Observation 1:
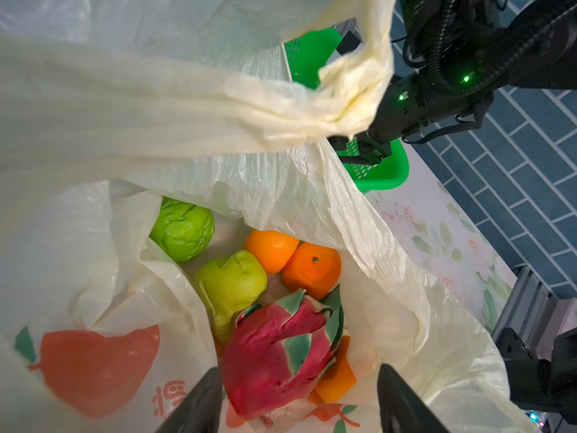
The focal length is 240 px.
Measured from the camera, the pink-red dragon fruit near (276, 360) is seven inches away.
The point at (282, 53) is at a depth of five inches.
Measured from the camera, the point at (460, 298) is seventeen inches away.
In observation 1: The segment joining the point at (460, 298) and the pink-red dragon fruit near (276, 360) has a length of sixteen inches.
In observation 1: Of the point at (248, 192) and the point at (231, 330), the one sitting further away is the point at (231, 330).
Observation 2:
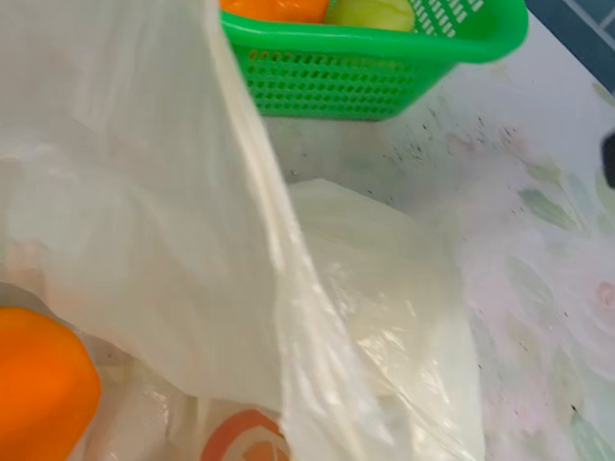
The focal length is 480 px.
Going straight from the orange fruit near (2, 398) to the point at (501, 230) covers fourteen inches.
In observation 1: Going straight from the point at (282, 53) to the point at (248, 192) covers three inches.
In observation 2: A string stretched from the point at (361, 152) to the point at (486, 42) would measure four inches.
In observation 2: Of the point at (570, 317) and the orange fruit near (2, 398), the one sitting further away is the point at (570, 317).
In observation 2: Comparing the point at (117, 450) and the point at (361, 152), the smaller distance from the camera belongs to the point at (117, 450).
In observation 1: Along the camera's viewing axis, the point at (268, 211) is seven inches out.
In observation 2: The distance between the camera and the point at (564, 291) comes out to sixteen inches.
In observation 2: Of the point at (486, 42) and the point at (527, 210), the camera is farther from the point at (527, 210).
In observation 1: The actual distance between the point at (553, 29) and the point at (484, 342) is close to eight inches.
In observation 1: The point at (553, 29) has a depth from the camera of seven inches.
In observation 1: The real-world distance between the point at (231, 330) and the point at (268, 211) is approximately five inches.
